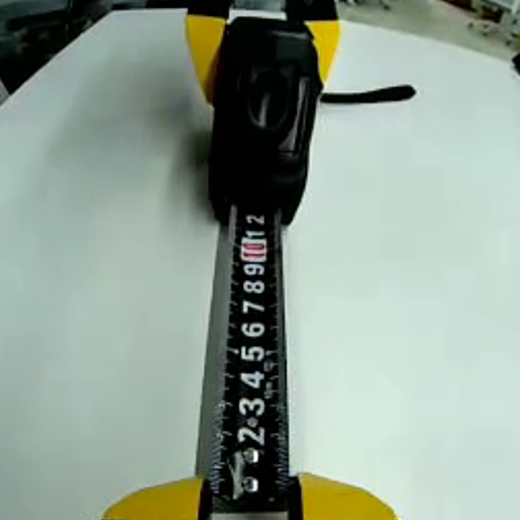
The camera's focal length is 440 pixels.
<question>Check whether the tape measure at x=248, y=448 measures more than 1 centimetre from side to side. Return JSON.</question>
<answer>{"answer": true}</answer>
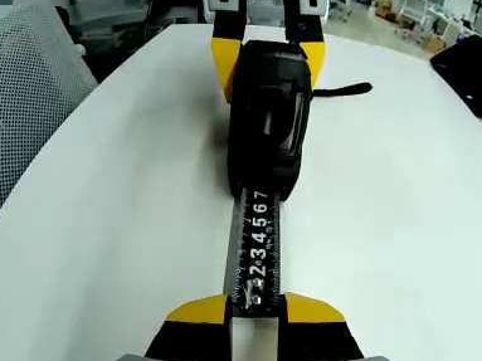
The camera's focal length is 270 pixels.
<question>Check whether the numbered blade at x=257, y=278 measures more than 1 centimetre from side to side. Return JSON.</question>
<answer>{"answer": true}</answer>
